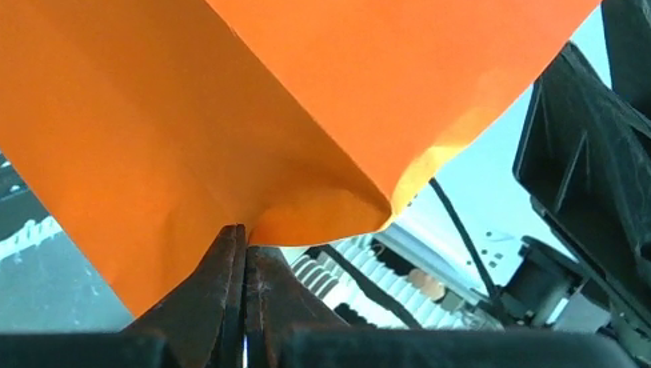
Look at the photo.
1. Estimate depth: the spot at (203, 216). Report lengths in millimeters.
~140 mm
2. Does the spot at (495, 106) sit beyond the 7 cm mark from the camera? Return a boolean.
true
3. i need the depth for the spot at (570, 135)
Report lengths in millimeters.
~227 mm
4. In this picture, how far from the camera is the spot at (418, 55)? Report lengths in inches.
~4.9 in
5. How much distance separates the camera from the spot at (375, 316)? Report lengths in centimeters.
~87.8 cm
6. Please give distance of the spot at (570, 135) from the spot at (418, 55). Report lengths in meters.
~0.125 m
